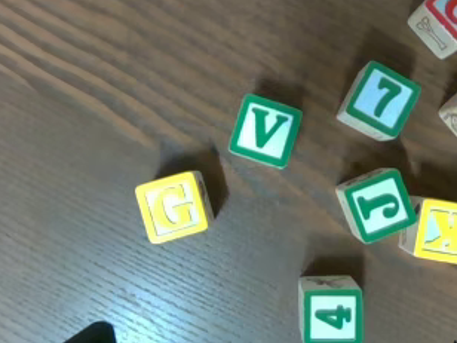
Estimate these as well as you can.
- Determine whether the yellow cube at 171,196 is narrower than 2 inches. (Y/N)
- Y
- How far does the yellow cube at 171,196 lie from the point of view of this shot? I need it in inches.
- roughly 9 inches
